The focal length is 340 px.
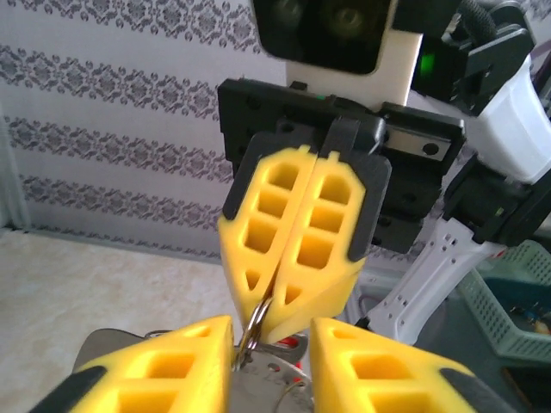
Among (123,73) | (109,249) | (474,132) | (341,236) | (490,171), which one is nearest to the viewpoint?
(341,236)

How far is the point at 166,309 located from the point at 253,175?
1.928 feet

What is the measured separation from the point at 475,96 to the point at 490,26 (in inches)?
1.61

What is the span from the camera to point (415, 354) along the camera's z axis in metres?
0.070

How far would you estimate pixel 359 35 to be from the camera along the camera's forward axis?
0.109 m

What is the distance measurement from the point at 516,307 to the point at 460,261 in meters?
0.522

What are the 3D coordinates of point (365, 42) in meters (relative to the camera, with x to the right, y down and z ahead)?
(0.031, -0.055, 0.111)

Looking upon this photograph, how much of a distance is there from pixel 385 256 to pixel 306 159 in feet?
2.488

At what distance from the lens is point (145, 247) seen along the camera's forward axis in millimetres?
832

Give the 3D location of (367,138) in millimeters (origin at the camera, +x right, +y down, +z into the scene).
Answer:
(36, -26, 125)

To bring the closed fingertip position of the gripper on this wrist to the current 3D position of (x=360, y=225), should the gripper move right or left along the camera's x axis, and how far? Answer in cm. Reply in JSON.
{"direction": "right", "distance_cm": 2.9}

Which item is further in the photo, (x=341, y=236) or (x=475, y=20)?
(x=475, y=20)

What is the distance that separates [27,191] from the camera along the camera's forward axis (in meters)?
0.770

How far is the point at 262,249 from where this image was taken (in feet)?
0.403

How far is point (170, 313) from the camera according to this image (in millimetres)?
633

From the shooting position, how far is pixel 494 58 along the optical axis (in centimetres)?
20.3

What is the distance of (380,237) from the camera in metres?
0.170

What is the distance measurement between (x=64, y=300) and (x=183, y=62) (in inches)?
19.14

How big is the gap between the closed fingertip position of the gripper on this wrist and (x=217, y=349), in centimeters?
2.4

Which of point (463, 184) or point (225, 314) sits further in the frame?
point (225, 314)

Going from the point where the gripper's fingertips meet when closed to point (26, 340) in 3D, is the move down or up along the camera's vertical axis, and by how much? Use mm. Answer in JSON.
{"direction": "down", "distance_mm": 178}

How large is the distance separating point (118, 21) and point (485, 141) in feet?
1.942

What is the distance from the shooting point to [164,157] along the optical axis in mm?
710

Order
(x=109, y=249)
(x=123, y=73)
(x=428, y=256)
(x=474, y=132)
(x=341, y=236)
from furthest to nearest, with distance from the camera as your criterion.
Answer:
1. (x=109, y=249)
2. (x=123, y=73)
3. (x=428, y=256)
4. (x=474, y=132)
5. (x=341, y=236)

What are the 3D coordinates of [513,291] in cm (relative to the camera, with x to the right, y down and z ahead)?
(57.1, 19.2, 78.4)

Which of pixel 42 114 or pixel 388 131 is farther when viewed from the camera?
pixel 42 114

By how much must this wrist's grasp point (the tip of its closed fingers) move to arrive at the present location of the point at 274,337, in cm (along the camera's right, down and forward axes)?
(0.1, 0.7, 1.5)
